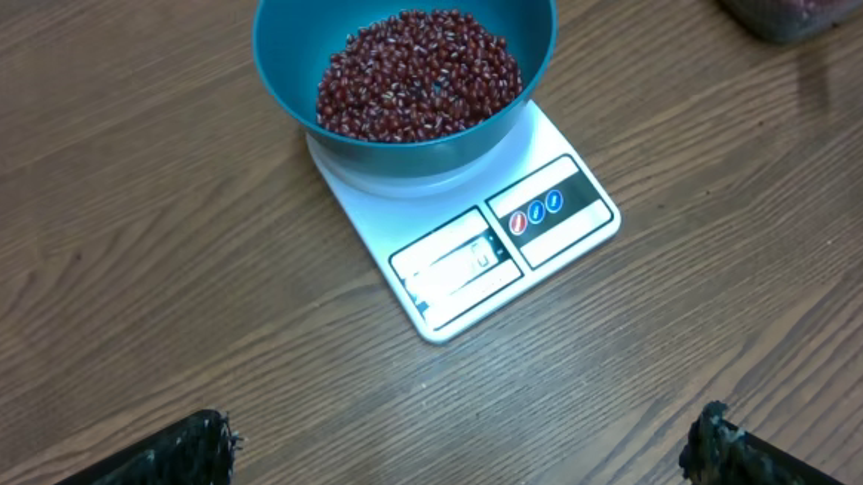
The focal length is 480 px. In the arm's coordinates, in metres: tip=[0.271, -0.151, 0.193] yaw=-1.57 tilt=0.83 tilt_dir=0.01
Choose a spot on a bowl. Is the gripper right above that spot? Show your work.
Bowl: pixel (301, 27)
Where the gripper would land: (469, 454)
Offset right in the image: about -0.104 m
Offset up in the image: about 0.243 m
Image right, in the arm's axes = (cos(yaw), sin(yaw)) = (cos(-1.57), sin(-1.57)) = (0.001, -1.000)
Image up, in the arm's axes = (-sin(yaw), cos(yaw)) = (1.000, 0.001)
Move = offset right * image right + offset up * image up = -0.104 * (0.001, -1.000) + 0.243 * (1.000, 0.001) = (0.243, 0.104) m
Goal = tip + move = (0.271, -0.151) + (0.243, 0.104) = (0.514, -0.047) m
Distance to move = sqrt(0.243^2 + 0.104^2) = 0.264 m
Lined up (within 0.02 m)? 0.264 >= 0.02, so no
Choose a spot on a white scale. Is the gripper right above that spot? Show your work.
White scale: pixel (472, 230)
Where the gripper would land: (469, 454)
Offset right in the image: about 0.001 m
Offset up in the image: about 0.134 m
Image right, in the arm's axes = (cos(yaw), sin(yaw)) = (cos(-1.57), sin(-1.57)) = (0.001, -1.000)
Image up, in the arm's axes = (-sin(yaw), cos(yaw)) = (1.000, 0.001)
Move = offset right * image right + offset up * image up = 0.001 * (0.001, -1.000) + 0.134 * (1.000, 0.001) = (0.134, -0.001) m
Goal = tip + move = (0.271, -0.151) + (0.134, -0.001) = (0.405, -0.152) m
Distance to move = sqrt(0.134^2 + (-0.001)^2) = 0.134 m
Lined up (within 0.02 m)? 0.134 >= 0.02, so no
